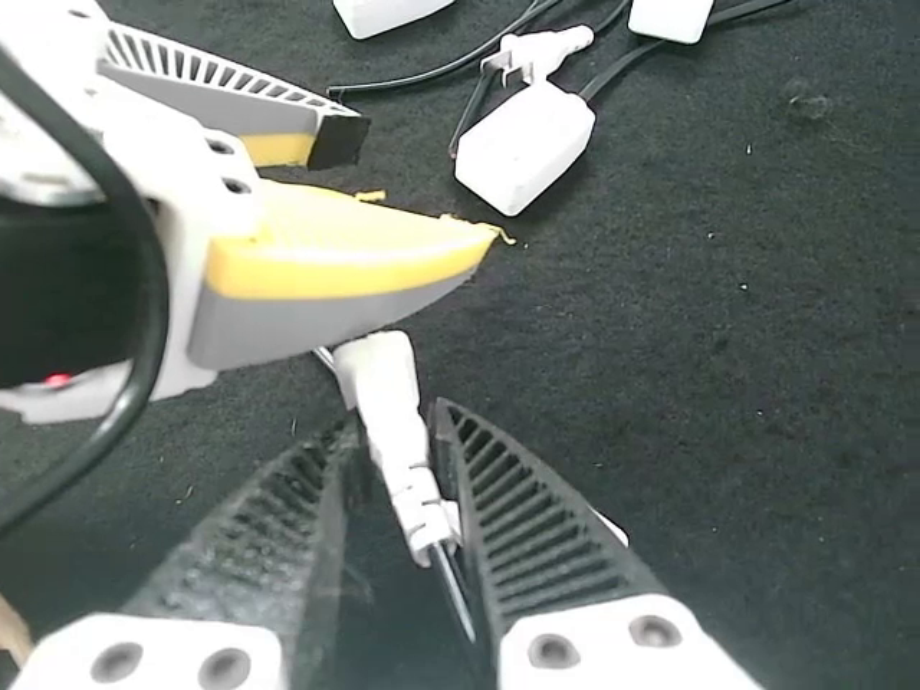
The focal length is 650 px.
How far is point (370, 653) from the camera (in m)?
0.175
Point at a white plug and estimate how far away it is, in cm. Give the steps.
Location: (519, 150)
Endpoints: (475, 192), (572, 94)
Size in pixels = sqrt((572 - 475)^2 + (192 - 94)^2) = 138 px
Real size ≈ 5.1 cm
Distance = focal length * real size / size in pixels = 650 * 5.1 / 138 = 24.0 cm
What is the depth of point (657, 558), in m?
0.184
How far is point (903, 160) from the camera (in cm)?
24.6
